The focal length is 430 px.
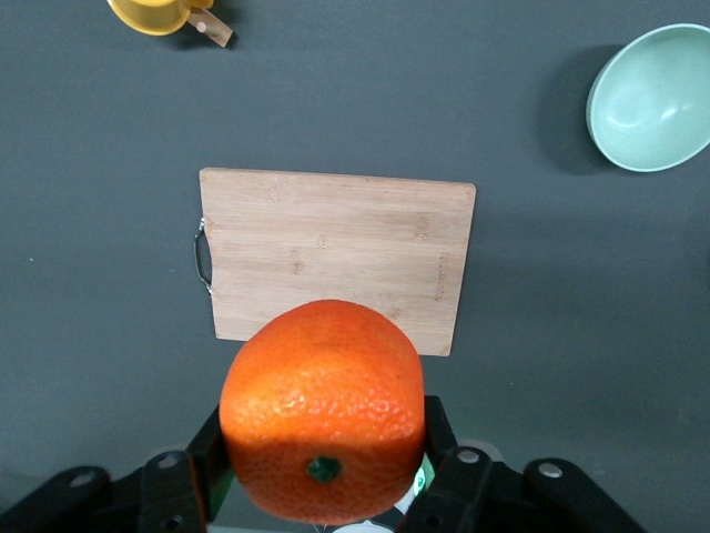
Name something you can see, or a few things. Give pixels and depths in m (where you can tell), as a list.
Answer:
- green bowl [653,98]: 0.455 m
- cutting board [333,250]: 0.542 m
- orange [321,411]: 0.117 m
- yellow disc [155,14]

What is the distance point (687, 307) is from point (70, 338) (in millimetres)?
863

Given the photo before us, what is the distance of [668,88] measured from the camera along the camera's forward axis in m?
0.45

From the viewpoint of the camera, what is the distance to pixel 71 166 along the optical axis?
530 millimetres

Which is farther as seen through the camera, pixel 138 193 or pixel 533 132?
pixel 138 193

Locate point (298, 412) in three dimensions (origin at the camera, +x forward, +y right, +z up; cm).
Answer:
(11.7, -1.6, -3.9)

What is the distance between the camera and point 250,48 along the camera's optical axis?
46.7 cm

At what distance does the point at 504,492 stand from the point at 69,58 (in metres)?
0.60

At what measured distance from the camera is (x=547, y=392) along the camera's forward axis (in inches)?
24.49

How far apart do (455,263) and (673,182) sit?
26.7 cm

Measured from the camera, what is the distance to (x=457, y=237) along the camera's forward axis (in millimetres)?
524

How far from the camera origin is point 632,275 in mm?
545

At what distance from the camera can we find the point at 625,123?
465 mm

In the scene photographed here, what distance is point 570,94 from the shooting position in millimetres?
467

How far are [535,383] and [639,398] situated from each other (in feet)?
0.50

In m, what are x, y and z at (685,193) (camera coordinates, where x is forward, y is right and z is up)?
(0.501, 0.384, 0.091)

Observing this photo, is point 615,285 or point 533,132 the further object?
point 615,285

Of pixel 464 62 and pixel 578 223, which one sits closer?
pixel 464 62
